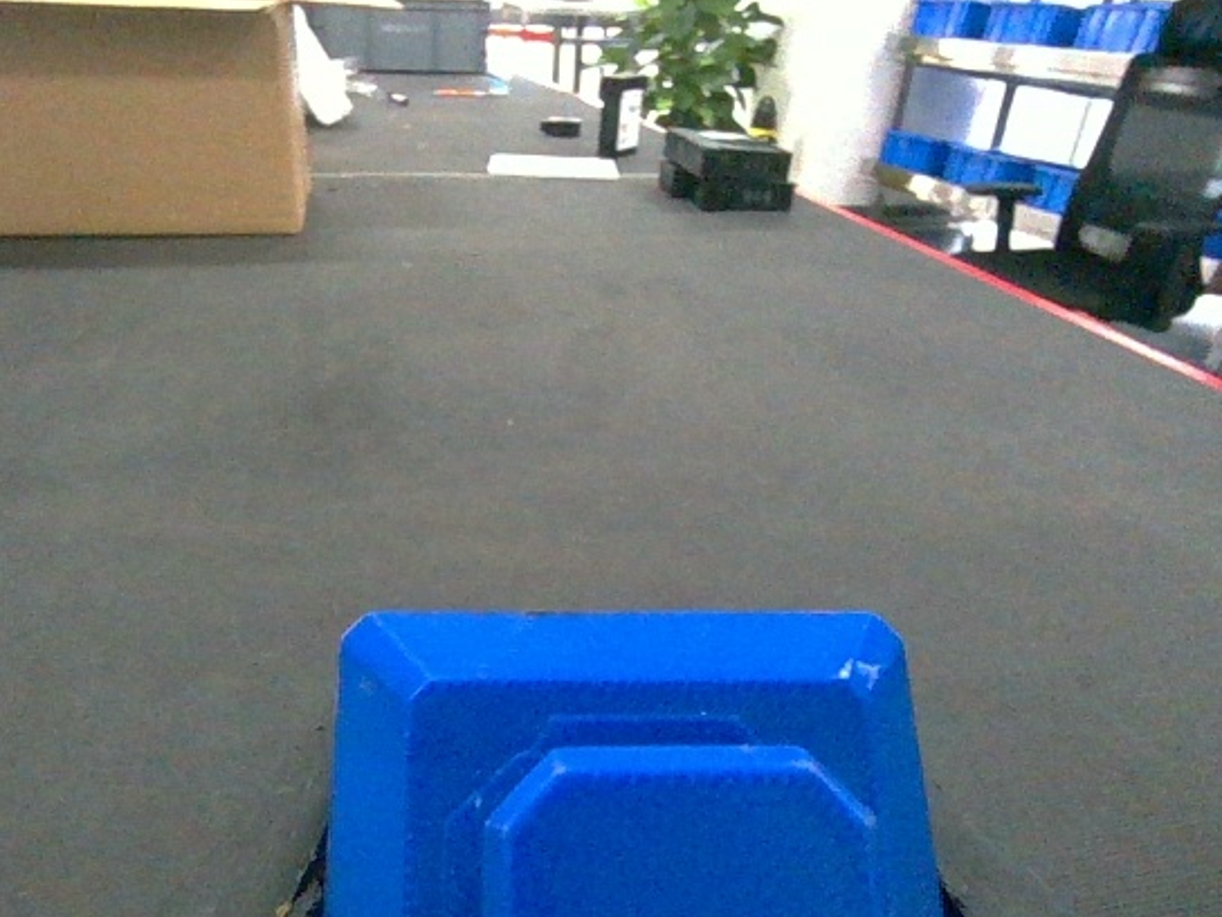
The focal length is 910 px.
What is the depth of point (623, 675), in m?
0.069
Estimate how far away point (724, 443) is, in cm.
64.9
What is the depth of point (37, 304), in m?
0.847
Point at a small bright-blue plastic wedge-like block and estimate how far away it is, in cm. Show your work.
Location: (609, 819)
Edge pixels: (333, 820), (926, 820)
Apparent size = 926 - 333 = 593 px
Real size: about 4.5 cm
Distance from the camera = focal length * real size / apparent size = 910 * 4.5 / 593 = 6.9 cm
